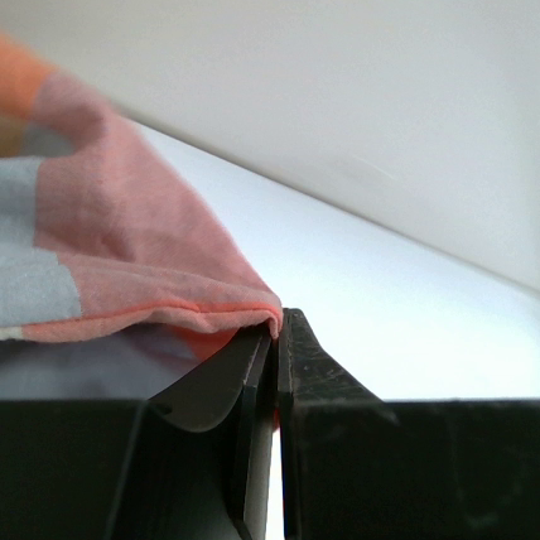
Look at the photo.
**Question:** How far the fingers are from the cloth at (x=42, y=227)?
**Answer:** 3.8 inches.

